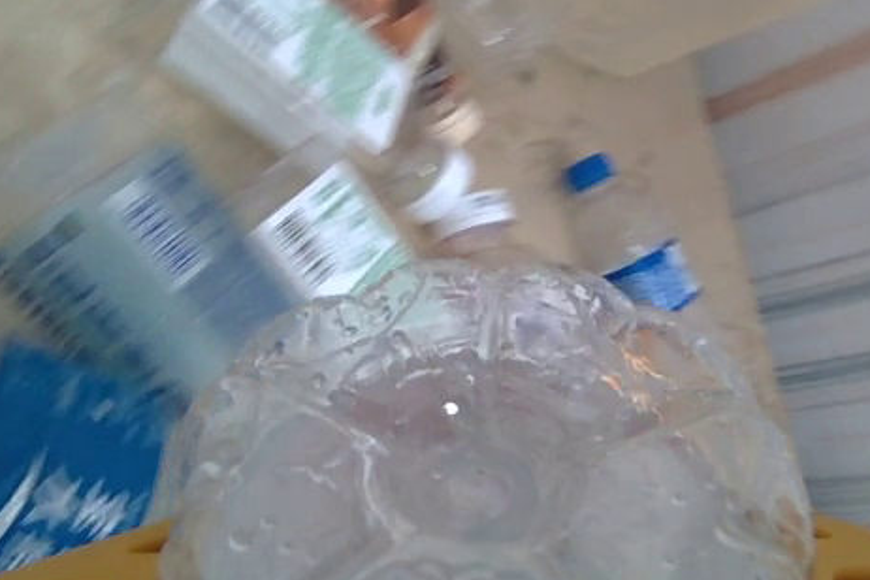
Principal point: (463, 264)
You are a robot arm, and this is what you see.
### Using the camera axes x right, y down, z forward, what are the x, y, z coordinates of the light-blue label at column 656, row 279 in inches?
4.8, 0.4, 18.3

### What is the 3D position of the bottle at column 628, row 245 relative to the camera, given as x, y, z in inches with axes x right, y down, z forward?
4.2, -0.5, 18.5

